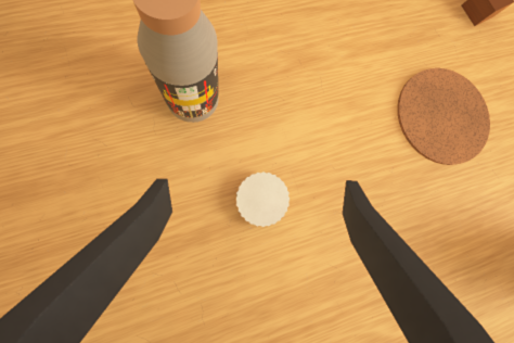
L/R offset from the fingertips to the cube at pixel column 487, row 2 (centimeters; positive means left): -22.8
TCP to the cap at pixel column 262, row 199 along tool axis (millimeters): 76
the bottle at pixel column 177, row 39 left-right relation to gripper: left
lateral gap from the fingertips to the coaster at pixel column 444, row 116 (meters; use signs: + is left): -0.178
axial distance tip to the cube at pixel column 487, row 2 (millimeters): 217
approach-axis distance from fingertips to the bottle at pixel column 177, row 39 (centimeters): 2.4
